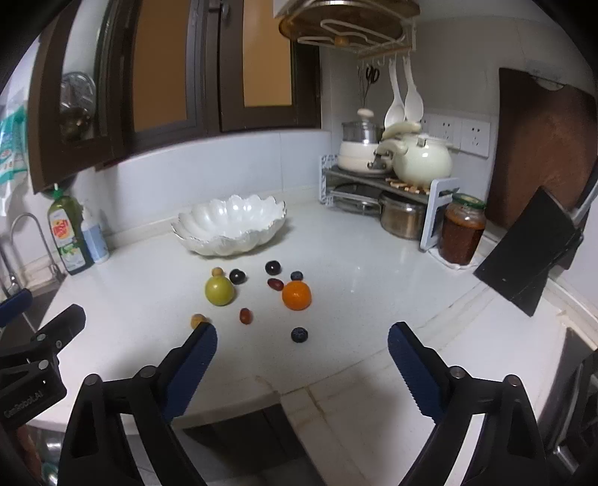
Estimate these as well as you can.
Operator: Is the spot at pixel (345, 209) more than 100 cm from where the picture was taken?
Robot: no
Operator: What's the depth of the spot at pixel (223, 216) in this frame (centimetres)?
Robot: Its depth is about 62.5 cm.
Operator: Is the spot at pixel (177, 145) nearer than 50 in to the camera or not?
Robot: yes
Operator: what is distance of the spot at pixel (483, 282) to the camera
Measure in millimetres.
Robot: Roughly 377 mm from the viewpoint.
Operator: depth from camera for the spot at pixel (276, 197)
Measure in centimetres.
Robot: Approximately 73.6 cm.
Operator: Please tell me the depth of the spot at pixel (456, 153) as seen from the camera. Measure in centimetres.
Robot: I'd estimate 46.8 cm.
